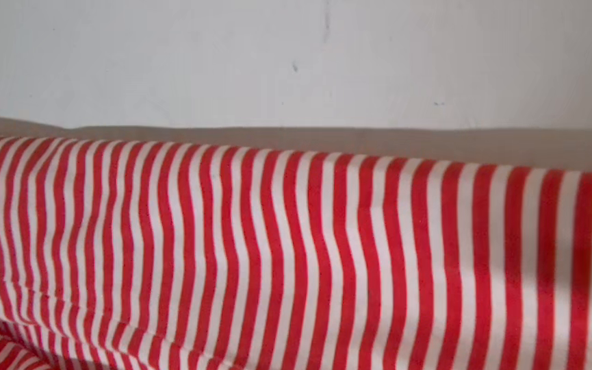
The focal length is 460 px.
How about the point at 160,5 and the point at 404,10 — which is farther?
the point at 160,5

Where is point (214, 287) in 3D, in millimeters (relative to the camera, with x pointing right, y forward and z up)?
(-27, 190, -36)

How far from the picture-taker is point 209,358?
0.633ft

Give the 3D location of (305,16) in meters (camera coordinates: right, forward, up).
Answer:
(0.005, 0.158, 0.052)

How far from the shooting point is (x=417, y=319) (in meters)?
0.137

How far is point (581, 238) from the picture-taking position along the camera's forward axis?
10.1 centimetres

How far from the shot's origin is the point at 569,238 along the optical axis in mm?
103

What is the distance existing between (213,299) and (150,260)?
0.032 metres

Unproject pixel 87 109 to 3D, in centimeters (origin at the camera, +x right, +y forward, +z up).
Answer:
(-8.0, 22.8, 2.9)

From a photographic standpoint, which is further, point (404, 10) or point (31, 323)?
point (31, 323)

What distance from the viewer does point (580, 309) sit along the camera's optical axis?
103mm

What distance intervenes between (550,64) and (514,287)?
59 mm

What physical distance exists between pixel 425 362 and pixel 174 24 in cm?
14.5

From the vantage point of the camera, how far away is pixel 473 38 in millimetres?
125

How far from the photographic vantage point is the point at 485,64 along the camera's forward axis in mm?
123

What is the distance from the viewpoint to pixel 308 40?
0.159 metres

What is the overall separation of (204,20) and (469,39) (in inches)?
3.92

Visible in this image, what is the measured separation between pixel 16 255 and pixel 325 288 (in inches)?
6.22

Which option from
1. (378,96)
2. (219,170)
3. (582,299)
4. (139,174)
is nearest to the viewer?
(582,299)

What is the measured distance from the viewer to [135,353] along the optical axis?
21.5cm

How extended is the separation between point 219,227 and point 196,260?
19 mm

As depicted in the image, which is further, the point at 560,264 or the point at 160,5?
the point at 160,5

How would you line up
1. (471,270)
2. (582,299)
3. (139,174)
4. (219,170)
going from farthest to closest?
(139,174)
(219,170)
(471,270)
(582,299)
